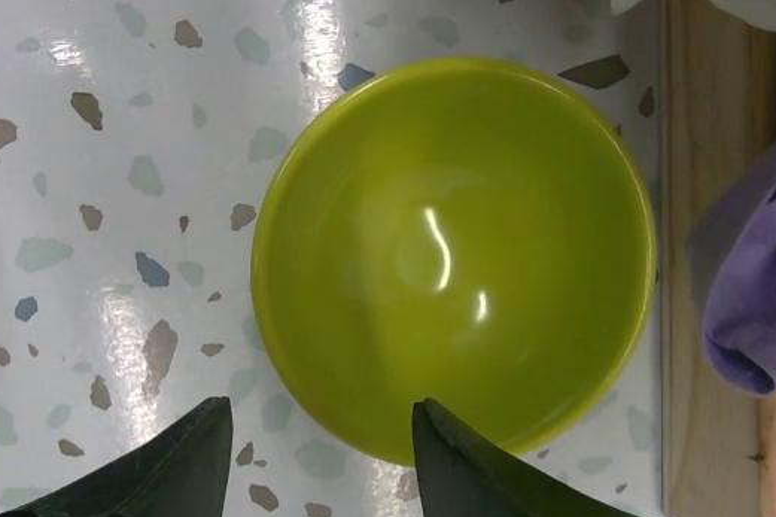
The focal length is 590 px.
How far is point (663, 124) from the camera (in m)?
0.222
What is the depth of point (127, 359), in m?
0.224
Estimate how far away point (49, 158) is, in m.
0.212
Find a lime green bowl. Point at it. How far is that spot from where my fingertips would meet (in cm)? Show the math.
Where the fingertips would meet: pixel (319, 412), depth: about 14.9 cm
Lime green bowl: pixel (453, 243), depth: about 20.7 cm
Forward = object depth - fingertip depth = 20.7 - 14.9 = 5.8 cm
Right of the fingertips: about 4.7 cm
Down from the fingertips: about -5.2 cm
Total distance = sqrt(forward^2 + right^2 + down^2) = sqrt(5.8^2 + 4.7^2 + (-5.2)^2) = 9.1 cm
